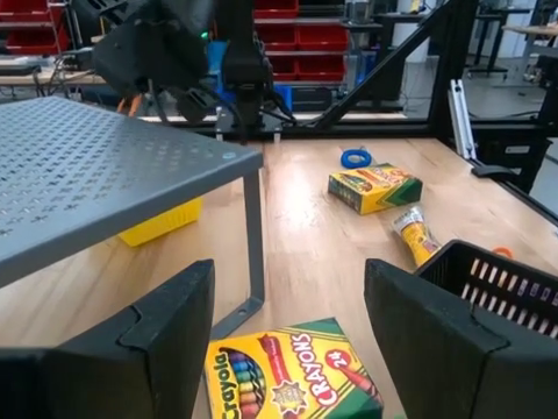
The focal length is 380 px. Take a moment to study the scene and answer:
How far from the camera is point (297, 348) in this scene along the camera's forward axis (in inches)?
9.94

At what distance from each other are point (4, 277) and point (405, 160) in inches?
23.29

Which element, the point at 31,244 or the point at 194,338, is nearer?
the point at 194,338

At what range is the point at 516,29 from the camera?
14.586 ft

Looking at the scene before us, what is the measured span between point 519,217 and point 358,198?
19.5 cm

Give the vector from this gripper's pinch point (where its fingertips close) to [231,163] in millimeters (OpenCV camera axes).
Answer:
(-33, -49, 124)

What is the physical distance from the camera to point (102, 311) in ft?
1.015

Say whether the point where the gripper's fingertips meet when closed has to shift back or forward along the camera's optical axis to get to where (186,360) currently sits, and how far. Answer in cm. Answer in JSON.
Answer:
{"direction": "back", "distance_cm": 3.1}

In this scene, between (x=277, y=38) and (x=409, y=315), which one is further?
(x=277, y=38)

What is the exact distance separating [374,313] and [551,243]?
41.3cm

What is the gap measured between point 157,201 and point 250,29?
495 millimetres

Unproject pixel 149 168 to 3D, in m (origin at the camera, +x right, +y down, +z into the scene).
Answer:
(-0.080, -0.025, 0.227)

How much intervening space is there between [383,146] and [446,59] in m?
0.183

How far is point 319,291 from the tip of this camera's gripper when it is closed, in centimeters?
23.8

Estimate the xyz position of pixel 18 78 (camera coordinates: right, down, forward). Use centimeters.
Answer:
(-123.7, -62.0, 170.5)

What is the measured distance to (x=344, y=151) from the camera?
629mm

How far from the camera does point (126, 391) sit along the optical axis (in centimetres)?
5.1

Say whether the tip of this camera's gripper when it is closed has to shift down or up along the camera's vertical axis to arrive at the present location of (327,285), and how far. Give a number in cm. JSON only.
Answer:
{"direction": "down", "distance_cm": 4.9}

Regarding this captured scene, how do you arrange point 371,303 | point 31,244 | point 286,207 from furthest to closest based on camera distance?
point 286,207
point 31,244
point 371,303

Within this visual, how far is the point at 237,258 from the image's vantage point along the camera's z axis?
381 millimetres

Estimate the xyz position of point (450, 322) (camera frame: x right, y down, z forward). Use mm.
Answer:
(31, 20, 69)

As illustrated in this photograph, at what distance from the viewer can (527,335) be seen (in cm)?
6.4

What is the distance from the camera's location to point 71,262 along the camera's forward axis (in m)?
0.368

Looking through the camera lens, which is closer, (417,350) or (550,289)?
(417,350)

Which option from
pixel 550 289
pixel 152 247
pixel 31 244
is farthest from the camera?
pixel 152 247

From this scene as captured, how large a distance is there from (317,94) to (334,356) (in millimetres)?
3508

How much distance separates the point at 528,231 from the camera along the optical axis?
17.21 inches
